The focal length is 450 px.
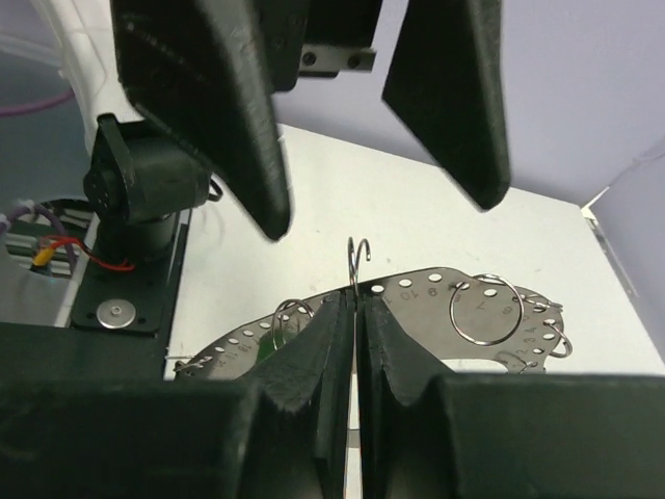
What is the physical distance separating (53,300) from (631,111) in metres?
0.84

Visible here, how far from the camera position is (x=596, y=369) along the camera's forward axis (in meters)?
0.59

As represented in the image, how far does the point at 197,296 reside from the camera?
452mm

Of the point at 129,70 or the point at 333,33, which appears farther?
the point at 333,33

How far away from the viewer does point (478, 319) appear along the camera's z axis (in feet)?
0.43

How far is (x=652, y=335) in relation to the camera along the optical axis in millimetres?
694

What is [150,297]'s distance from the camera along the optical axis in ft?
1.40

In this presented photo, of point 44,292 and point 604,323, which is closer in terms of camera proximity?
point 44,292

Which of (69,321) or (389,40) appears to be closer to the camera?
(69,321)

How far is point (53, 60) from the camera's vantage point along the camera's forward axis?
579mm

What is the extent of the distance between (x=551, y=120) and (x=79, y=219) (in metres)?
0.68

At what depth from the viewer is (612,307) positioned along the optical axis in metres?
0.69

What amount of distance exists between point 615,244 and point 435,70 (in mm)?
836

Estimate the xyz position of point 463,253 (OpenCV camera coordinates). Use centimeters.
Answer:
(19.1, 0.5, 64.1)

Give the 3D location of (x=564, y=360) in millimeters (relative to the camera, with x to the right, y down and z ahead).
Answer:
(311, 148, 580)

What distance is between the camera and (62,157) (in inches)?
19.52

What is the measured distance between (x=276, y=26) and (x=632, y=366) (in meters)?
0.70

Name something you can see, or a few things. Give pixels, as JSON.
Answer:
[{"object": "green tag", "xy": [272, 342]}, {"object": "thin wire ring", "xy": [355, 268]}]
